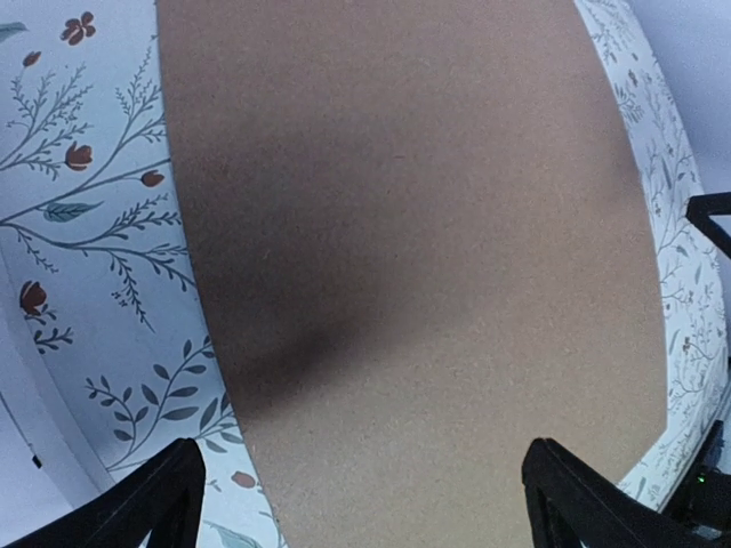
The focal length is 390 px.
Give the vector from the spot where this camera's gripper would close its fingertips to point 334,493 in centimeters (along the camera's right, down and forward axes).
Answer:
(-1.2, 3.9, 4.5)

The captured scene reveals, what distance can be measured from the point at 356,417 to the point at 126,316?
9.4 cm

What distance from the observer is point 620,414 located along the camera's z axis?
0.216m

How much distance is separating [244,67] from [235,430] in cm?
13.9

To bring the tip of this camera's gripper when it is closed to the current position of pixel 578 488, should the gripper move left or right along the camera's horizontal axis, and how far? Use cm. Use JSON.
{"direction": "right", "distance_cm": 4.6}

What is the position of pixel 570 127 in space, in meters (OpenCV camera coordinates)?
(0.131, -0.089, 0.210)

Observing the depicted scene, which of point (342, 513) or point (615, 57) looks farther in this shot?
point (615, 57)

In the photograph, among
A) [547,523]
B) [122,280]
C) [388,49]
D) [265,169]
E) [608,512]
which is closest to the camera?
[608,512]

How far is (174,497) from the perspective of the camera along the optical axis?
0.249ft

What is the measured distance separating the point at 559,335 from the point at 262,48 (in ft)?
0.662

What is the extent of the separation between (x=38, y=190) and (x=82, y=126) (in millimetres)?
29

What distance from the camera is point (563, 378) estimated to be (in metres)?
0.191

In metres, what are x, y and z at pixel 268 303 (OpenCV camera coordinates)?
(-0.033, 0.012, 0.136)

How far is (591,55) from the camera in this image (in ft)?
0.769

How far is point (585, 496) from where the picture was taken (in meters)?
0.062

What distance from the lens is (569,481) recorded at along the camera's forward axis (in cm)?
6.9

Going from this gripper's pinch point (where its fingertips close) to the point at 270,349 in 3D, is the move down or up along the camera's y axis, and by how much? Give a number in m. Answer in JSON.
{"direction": "up", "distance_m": 0.023}

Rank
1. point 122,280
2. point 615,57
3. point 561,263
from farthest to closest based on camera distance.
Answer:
point 615,57, point 561,263, point 122,280

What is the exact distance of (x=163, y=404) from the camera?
11.9 centimetres

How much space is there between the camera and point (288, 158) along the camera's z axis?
14.2 cm

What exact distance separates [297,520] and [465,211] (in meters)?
0.151

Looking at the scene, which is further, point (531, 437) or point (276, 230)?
point (531, 437)

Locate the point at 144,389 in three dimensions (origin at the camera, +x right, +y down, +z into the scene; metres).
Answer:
(-0.076, 0.042, 0.117)

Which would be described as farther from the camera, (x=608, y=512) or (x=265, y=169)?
(x=265, y=169)

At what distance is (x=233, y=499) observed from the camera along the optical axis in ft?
0.408

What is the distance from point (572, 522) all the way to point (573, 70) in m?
0.269

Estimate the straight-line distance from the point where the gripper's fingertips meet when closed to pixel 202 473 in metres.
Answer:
0.046
